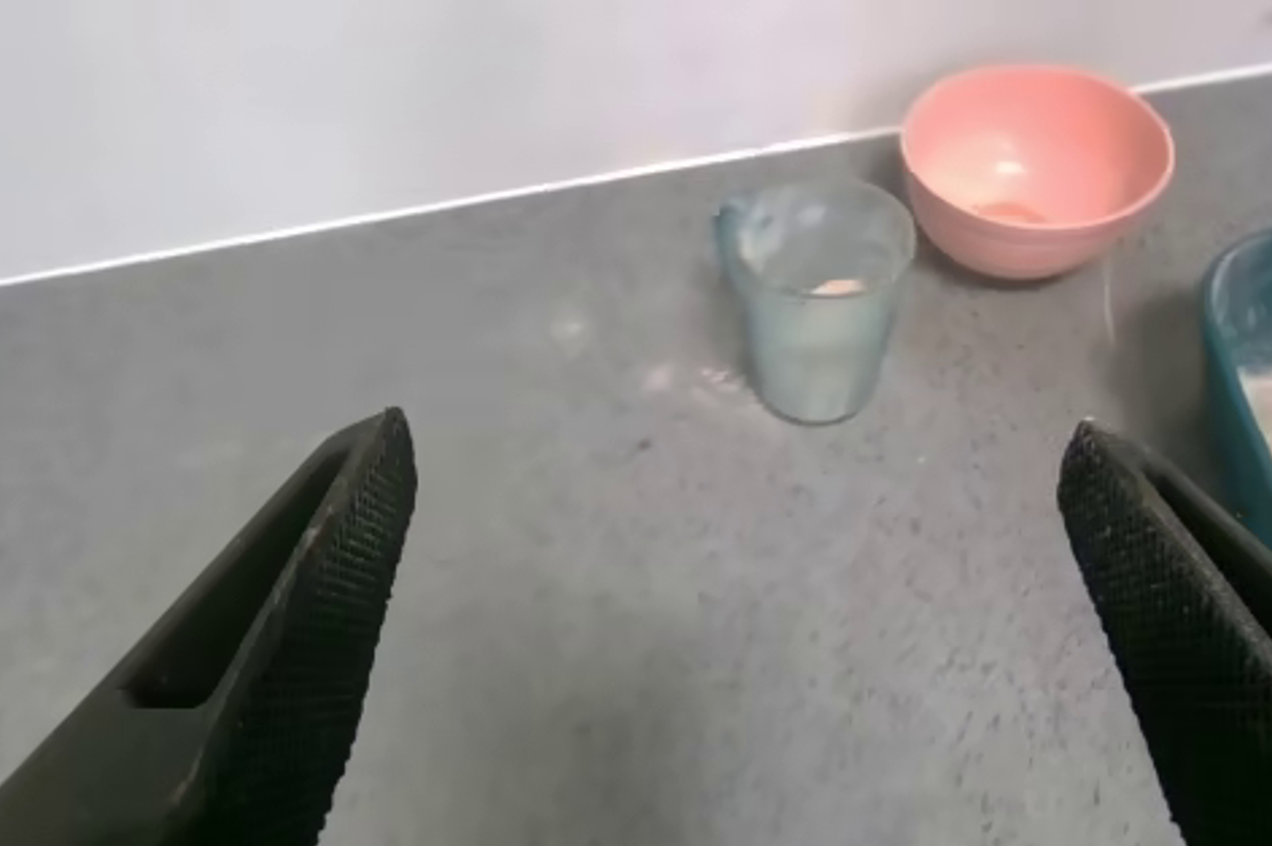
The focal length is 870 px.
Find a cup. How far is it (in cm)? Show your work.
Location: (817, 238)
Edge pixels: (802, 185), (858, 407)
Apparent span = sqrt((858 - 802)**2 + (407 - 185)**2) = 229 px
True span ~ 11.8 cm
Distance = focal length * true span / apparent span = 870 * 11.8 / 229 = 44.8 cm
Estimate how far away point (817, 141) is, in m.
0.62
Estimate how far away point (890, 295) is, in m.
0.40
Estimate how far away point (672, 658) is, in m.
0.42
